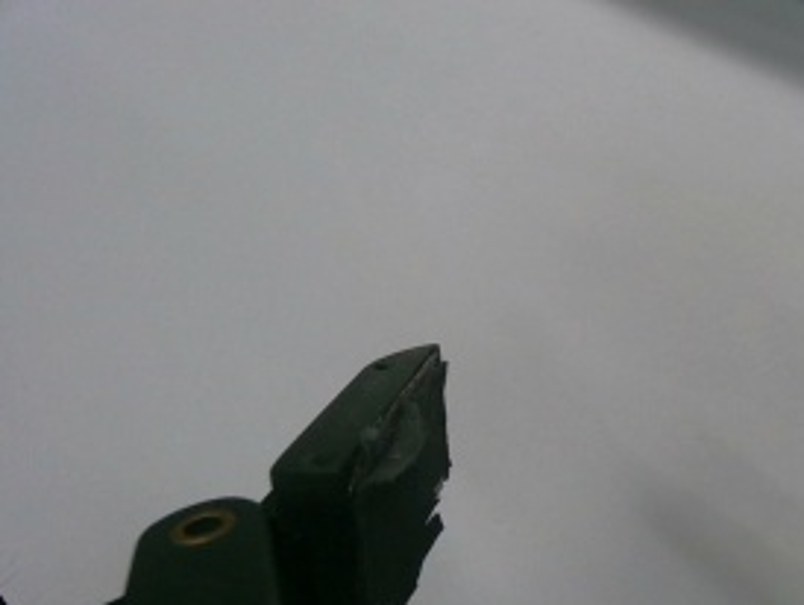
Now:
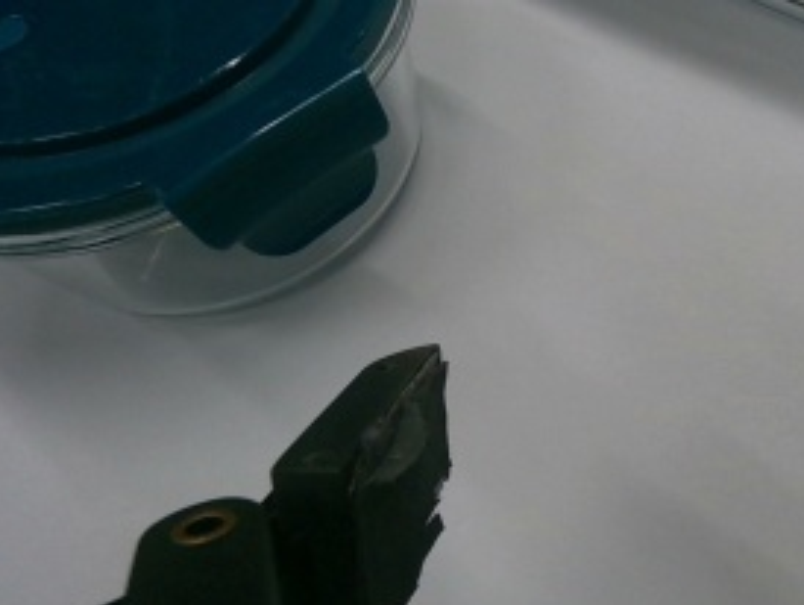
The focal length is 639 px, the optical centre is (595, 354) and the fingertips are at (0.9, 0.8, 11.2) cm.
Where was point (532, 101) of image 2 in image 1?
[565, 91]
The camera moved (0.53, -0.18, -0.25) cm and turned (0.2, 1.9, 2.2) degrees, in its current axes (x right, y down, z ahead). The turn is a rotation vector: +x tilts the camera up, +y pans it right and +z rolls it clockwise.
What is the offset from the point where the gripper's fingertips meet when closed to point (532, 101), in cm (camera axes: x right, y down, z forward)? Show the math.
Same point in image 1: (565, 91)
Lens distortion: small
Without the rotation = (565, 91) rotated by (-0.2, -1.9, -2.2) degrees = (534, 95)
Shift in y = 95 - 101 = -6 px, too small to triangulate
Depth by eye ≈ 22.9 cm
Right of the camera = (x - centre x) · depth / focal length = (532 - 595) · 22.9 / 639 = -2.3 cm
Down from the camera = (y - centre y) · depth / focal length = (101 - 354) · 22.9 / 639 = -9.1 cm
From the fingertips = (right, down, depth) - fingertips = (-2.3, -9.1, 22.9) - (0.9, 0.8, 11.2) = (-3.2, -9.9, 11.7) cm
Is that point where the fingertips would close? no
